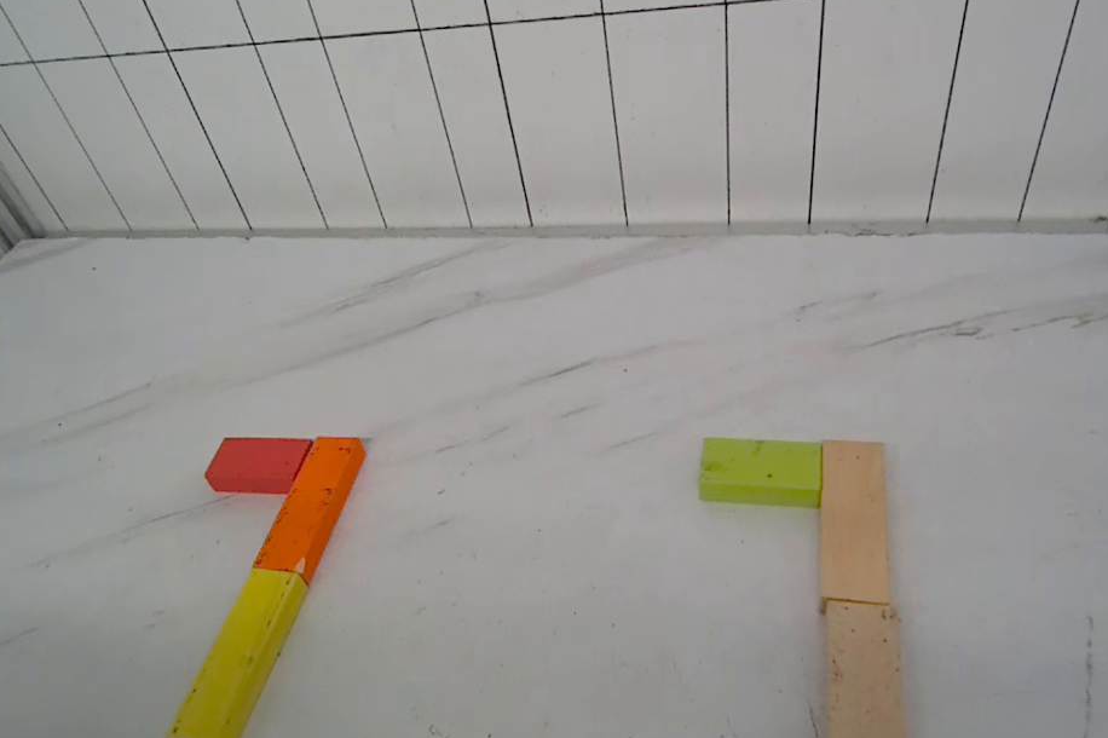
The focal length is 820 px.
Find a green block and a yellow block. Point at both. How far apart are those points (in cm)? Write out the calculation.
Green block: at (772, 474), depth ≈ 41.0 cm
Yellow block: at (240, 666), depth ≈ 39.1 cm
Offset across the image ≈ 27.3 cm
Depth offset = 41.0 - 39.1 = 1.9 cm
Distance = √(offset across the image² + depth offset²) = √(27.3² + 1.9²) = 27.4 cm
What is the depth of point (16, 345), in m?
0.63
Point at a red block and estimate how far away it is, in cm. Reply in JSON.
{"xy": [255, 463], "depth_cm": 47.8}
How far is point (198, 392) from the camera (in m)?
0.56
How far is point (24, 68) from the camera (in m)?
0.65
